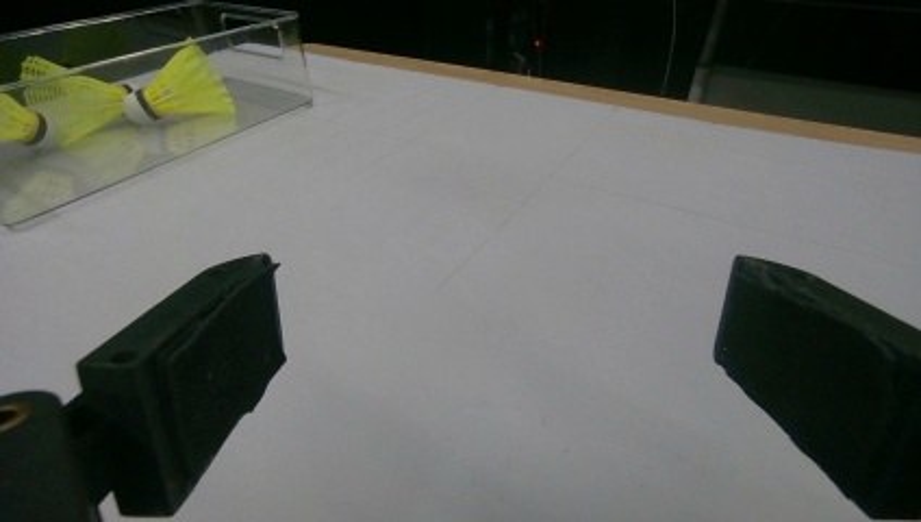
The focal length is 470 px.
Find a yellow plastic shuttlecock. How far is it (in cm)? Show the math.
Position in the image: (187, 92)
Edge pixels: (173, 57), (180, 113)
Span in the image = √((180 - 173)² + (113 - 57)²) = 56 px
Real span ≈ 3.8 cm
Depth = focal length × real span / span in the image = 470 × 3.8 / 56 = 31.9 cm
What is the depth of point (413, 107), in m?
0.427
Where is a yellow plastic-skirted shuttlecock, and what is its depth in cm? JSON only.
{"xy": [79, 98], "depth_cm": 28.4}
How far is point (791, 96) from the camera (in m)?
1.313
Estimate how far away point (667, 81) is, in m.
1.490
